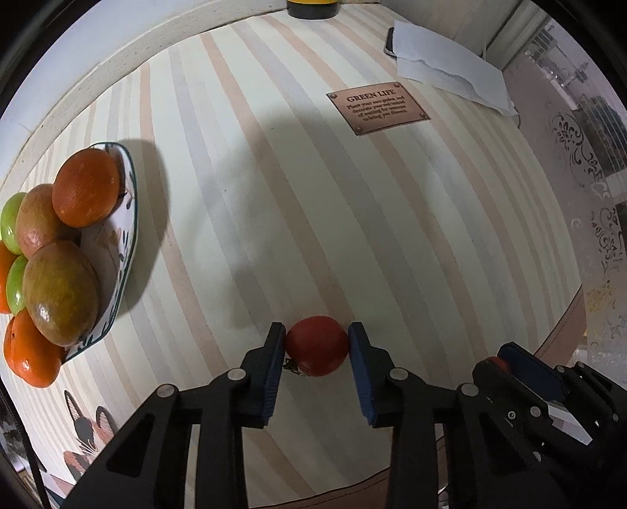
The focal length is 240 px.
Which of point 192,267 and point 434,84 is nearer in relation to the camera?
point 192,267

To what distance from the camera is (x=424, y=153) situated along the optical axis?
0.498 ft

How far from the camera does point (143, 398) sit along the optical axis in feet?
0.405

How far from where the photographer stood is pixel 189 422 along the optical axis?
0.211 ft

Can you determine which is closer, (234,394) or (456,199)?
(234,394)

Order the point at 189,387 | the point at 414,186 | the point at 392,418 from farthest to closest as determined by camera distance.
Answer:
the point at 414,186 → the point at 189,387 → the point at 392,418

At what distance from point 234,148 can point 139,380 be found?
0.181m

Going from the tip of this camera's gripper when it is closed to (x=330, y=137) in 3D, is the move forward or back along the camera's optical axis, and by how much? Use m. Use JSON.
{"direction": "forward", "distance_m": 0.019}

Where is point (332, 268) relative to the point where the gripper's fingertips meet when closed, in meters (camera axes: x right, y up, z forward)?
(0.010, 0.034, 0.009)

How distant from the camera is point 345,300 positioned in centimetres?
13.8

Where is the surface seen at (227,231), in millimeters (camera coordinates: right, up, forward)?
(-53, 21, 139)

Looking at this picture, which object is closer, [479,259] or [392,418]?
[392,418]

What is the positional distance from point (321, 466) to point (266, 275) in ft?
0.455

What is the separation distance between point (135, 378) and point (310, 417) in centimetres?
12.9

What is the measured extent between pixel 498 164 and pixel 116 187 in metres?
0.305

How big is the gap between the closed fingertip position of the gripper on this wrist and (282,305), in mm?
23

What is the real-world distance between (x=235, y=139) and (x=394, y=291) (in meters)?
0.148

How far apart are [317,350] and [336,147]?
12.8cm

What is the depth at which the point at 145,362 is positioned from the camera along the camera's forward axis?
12.7 centimetres

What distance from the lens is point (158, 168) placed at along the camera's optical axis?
14.2 centimetres

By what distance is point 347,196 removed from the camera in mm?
145

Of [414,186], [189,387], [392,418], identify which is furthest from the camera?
[414,186]

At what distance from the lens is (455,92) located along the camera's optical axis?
161 mm

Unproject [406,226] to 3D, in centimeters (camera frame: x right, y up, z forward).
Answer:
(5.8, 2.5, 14.4)

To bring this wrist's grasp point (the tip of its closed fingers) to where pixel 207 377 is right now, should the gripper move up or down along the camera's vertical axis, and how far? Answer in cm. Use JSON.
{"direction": "down", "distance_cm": 3.5}

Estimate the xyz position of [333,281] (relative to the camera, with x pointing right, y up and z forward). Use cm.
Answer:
(1.1, -0.9, 13.9)

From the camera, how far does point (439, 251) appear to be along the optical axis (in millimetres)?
144
